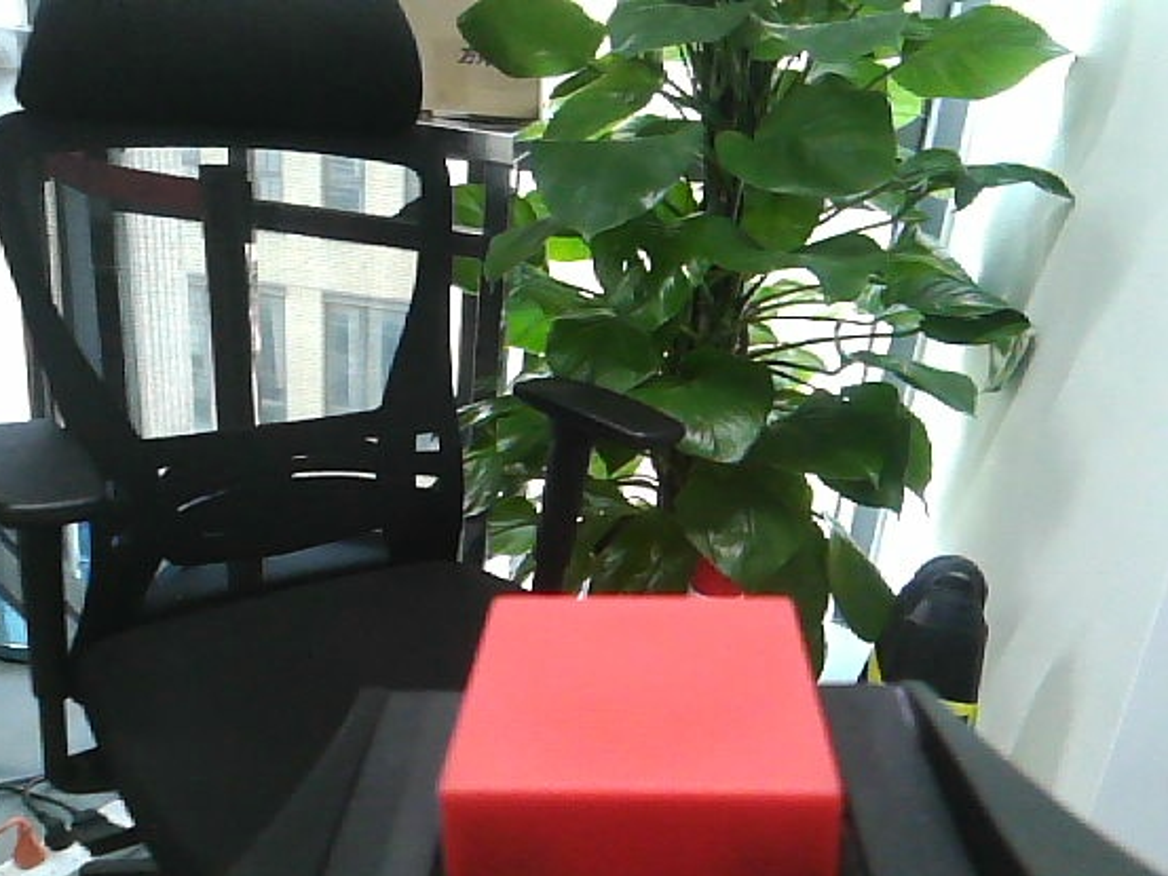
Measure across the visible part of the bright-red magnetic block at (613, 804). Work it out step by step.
Real size ≈ 3.0 cm
Opposite edges: (442, 804), (841, 804)
Apparent size = 841 - 442 = 399 px
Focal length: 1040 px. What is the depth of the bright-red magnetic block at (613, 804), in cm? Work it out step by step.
Depth = focal length * real size / apparent size = 1040 * 3.0 / 399 = 7.8 cm
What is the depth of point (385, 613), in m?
1.156
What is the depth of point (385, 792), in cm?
8.7
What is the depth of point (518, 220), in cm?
143.4
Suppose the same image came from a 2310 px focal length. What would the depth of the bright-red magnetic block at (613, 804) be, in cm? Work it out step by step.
Depth = focal length * real size / apparent size = 2310 * 3.0 / 399 = 17.4 cm
